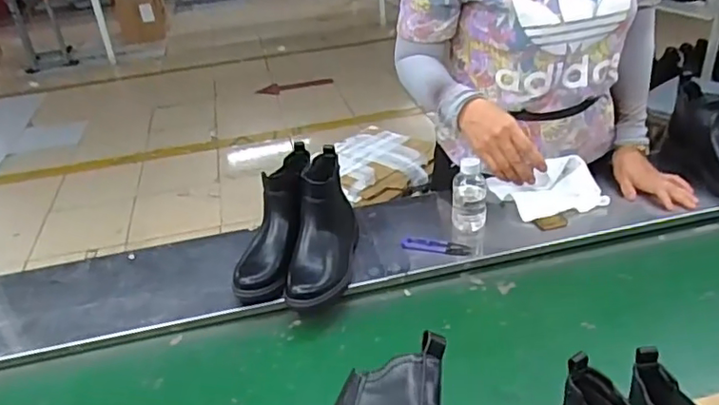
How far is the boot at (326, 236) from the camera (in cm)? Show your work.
Edge pixels: (332, 145), (309, 308)
Physical span ≈ 26.9 cm
Apparent span = √((332 − 309)² + (308 − 145)²) = 165 px
Focal length ≈ 580 px
Depth = focal length × physical span / apparent span = 580 × 26.9 / 165 = 94.6 cm
